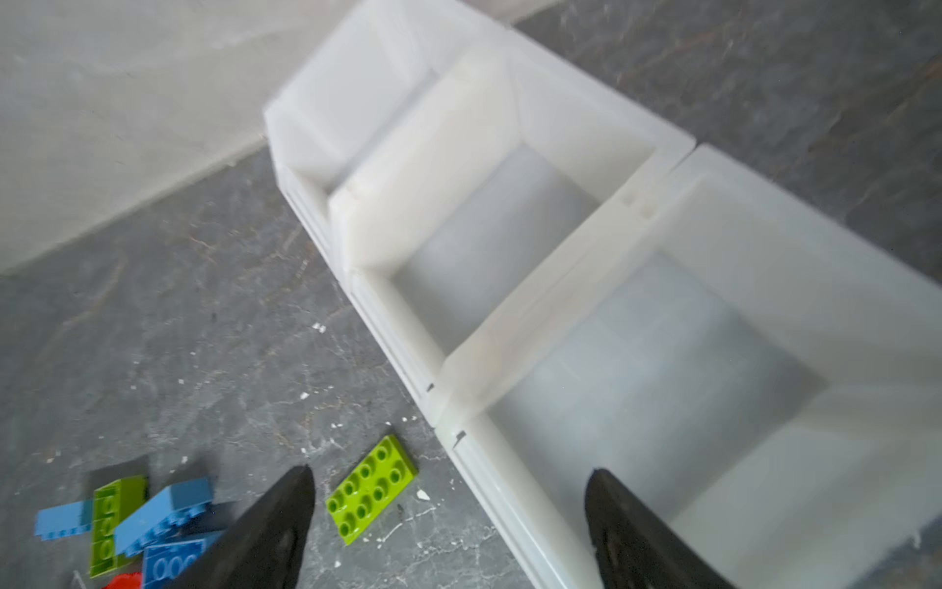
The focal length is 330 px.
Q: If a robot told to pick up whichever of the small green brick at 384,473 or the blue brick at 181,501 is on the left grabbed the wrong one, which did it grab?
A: the small green brick
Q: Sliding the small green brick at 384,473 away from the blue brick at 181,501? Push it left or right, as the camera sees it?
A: right
